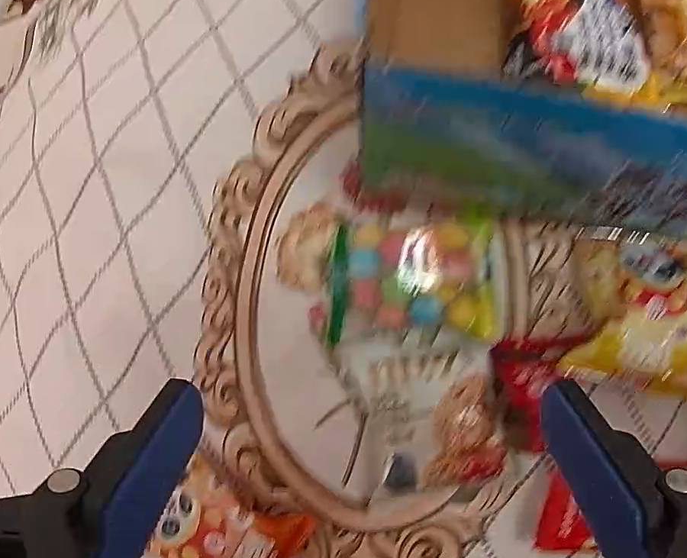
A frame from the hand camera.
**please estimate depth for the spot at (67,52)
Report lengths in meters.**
0.311m.

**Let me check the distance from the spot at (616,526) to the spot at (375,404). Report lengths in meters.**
0.170m.

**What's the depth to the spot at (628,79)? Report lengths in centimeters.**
21.8cm.

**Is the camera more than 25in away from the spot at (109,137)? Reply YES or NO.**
NO.

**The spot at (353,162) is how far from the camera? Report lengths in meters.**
0.249m.

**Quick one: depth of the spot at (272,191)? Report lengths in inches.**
9.9in.

